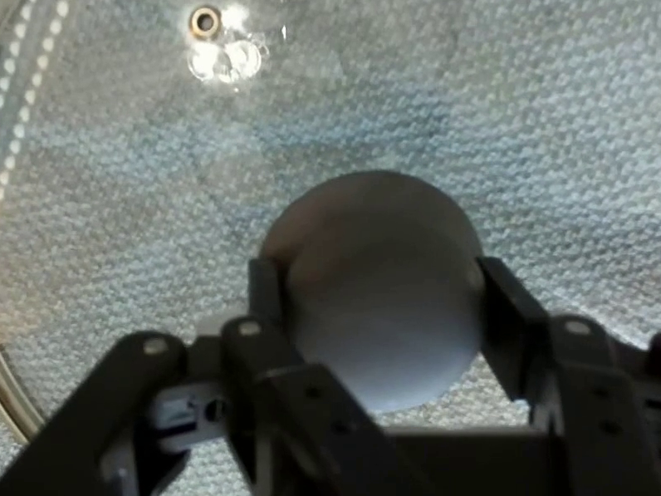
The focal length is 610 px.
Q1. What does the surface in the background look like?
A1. It is a pale grey-blue surface with a bumpy, woven-looking texture and some shiny reflections.

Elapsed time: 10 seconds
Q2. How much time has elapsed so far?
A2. 10 seconds have elapsed.

Q3. Pick the farther one: the spot at x=502, y=419 or the point at x=387, y=213. Use a full sentence.
A3. Comparing how far the spot at x=502, y=419 and the point at x=387, y=213 are from the camera, the farther is the spot at x=502, y=419.

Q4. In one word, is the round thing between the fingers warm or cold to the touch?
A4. Unknown

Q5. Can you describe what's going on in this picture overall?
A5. A black two-fingered gripper is closed around, or positioned on either side of, a smooth, rounded grey object. Behind it is a pale grey-blue textured surface that looks woven, with bright reflections and a small ring-shaped detail near the top. Part of a curved, shiny rim shows at the lower left.

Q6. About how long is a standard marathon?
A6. A standard marathon is about 42.2 kilometres, or 26.2 miles, long.

Q7. Calculate the distance from the spot at x=93, y=149 to the point at x=387, y=213. Use a full sentence.
A7. The spot at x=93, y=149 and the point at x=387, y=213 sit about 93 millimeters from each other.

